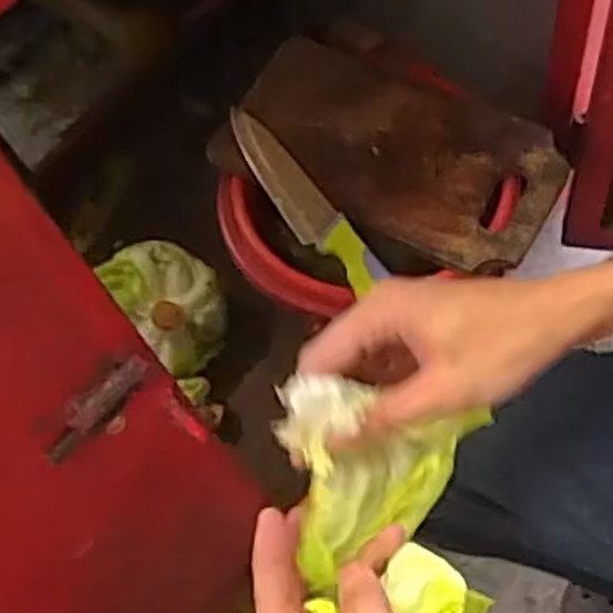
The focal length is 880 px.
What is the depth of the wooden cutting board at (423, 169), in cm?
73.2
